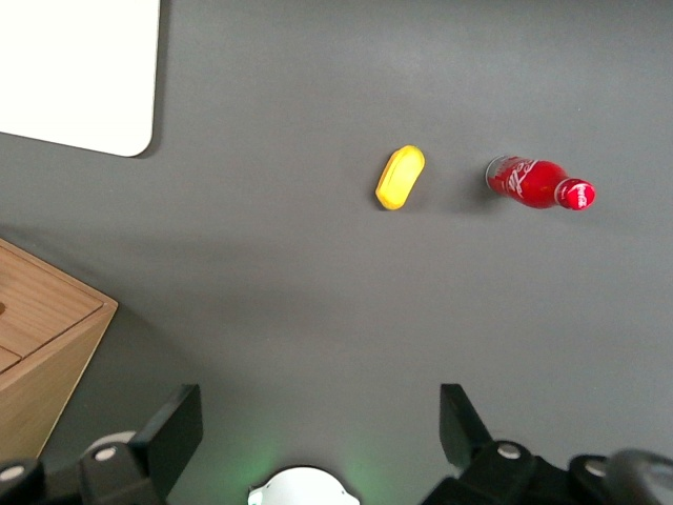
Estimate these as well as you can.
From the camera's viewpoint, is point (405, 363) closer in than point (495, 143)? Write 1 for yes and 0 for no.
0
Work out how far point (396, 205) is from the camera's viewpoint. [millimetres] Answer in a sentence.
Point (396, 205) sits about 504 millimeters away.
Does point (435, 343) lie beyond 1000 millimeters of the camera? Write 1 for yes and 0 for no.
0
Which lies at the greater depth: point (490, 332) or point (570, 120)? Answer in a sentence.
Point (490, 332) is farther.
